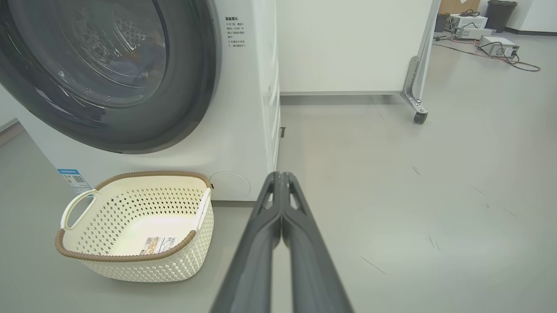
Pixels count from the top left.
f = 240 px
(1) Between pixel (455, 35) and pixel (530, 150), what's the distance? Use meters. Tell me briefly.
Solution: The distance is about 1.812 meters.
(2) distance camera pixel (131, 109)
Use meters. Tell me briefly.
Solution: That's 0.435 meters.
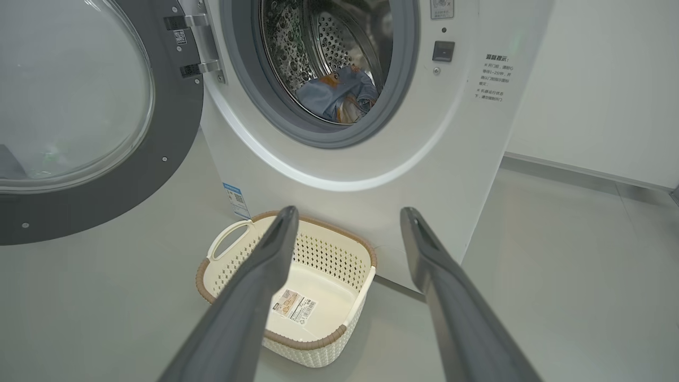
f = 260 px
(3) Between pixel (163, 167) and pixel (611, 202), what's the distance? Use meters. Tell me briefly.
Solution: The distance is about 1.189 meters.
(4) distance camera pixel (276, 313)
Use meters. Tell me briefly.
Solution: That's 0.526 meters.
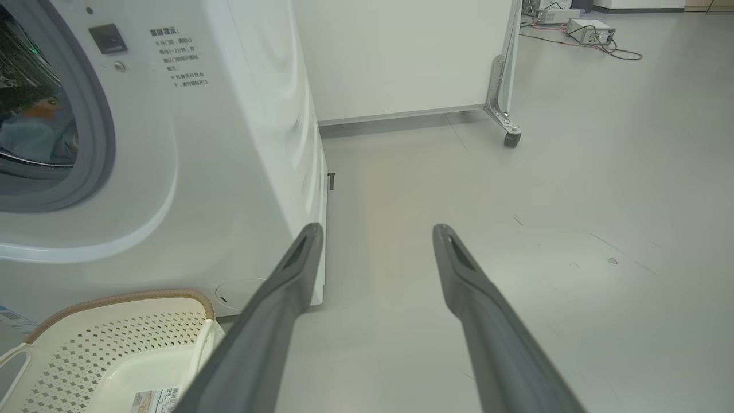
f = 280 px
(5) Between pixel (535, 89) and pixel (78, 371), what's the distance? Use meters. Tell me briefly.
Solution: The distance is about 1.568 meters.
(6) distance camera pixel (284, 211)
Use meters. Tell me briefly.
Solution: That's 0.343 meters.
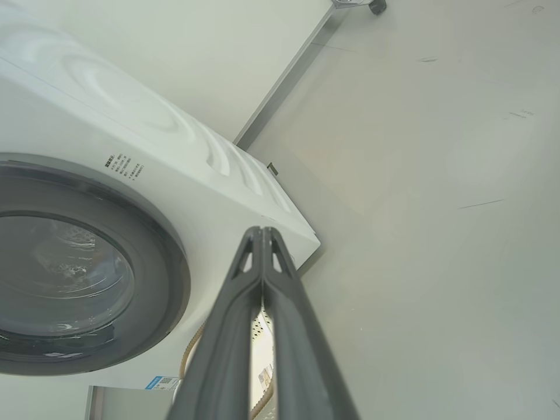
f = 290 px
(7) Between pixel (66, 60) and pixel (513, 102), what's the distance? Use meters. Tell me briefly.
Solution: The distance is about 0.748 meters.
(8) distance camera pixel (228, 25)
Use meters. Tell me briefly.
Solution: That's 0.860 meters.
